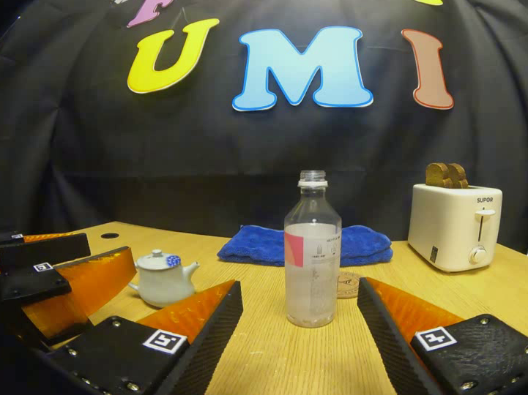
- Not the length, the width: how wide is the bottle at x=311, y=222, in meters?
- Something like 0.053 m.
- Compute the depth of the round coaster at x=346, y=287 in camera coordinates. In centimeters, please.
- Roughly 31.4 cm from the viewpoint.
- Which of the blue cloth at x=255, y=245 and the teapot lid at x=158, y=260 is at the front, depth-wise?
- The teapot lid is closer to the camera.
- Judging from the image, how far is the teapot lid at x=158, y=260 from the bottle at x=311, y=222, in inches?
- Straight line: 7.8 in.
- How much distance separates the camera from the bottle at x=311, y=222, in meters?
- That's 0.209 m.
